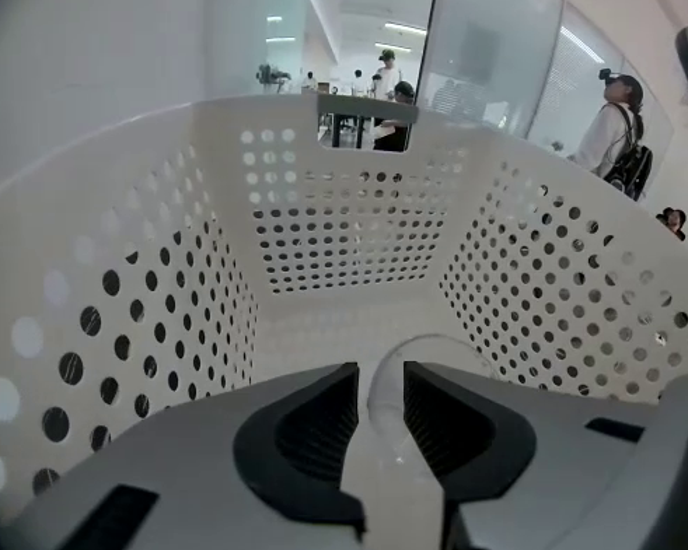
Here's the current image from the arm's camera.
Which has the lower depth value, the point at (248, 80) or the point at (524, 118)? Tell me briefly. The point at (248, 80) is closer to the camera.
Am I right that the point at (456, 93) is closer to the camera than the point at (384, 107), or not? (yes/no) No
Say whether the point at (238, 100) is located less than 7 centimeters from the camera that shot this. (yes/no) No
